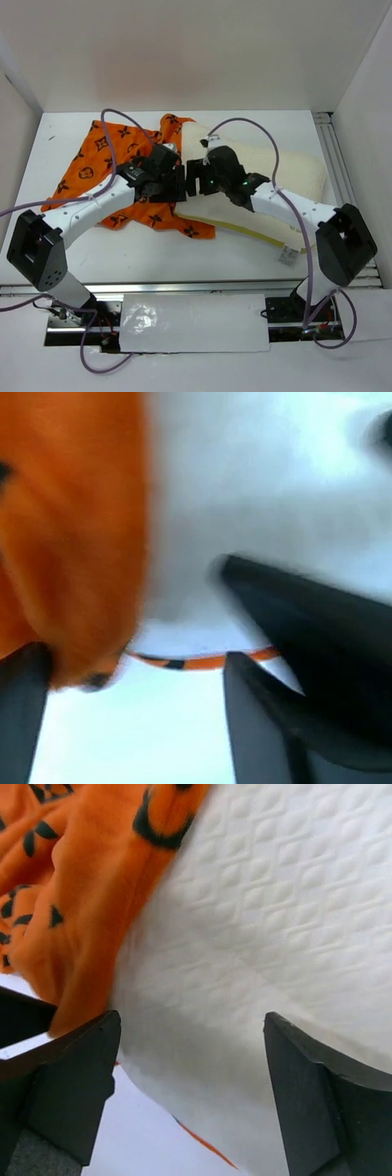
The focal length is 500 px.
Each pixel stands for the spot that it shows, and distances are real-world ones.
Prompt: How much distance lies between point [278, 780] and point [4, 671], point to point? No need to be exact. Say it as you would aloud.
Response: Seven centimetres.

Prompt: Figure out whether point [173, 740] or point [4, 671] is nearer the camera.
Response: Point [4, 671].

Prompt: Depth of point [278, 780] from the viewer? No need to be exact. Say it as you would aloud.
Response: Eight centimetres.

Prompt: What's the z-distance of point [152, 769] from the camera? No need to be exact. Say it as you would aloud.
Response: Thirty-one centimetres.

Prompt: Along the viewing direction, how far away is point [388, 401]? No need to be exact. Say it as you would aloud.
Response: Twenty-one centimetres.

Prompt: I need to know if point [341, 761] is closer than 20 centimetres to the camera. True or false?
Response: True.

